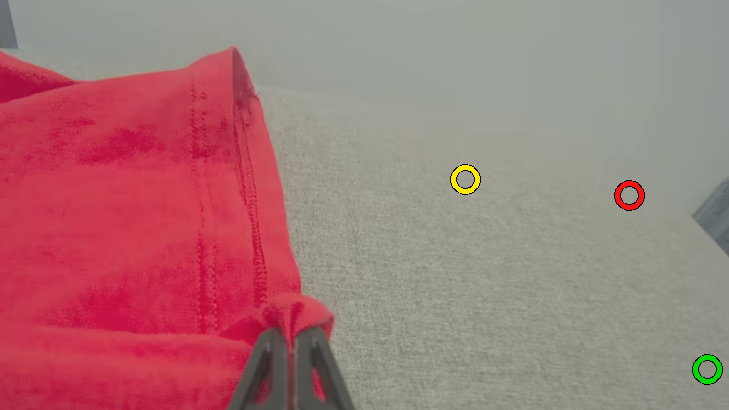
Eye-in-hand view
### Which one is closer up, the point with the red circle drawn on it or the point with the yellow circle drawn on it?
point with the yellow circle drawn on it

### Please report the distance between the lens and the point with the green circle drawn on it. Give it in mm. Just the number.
194

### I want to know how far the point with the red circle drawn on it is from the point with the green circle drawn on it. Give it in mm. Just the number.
137

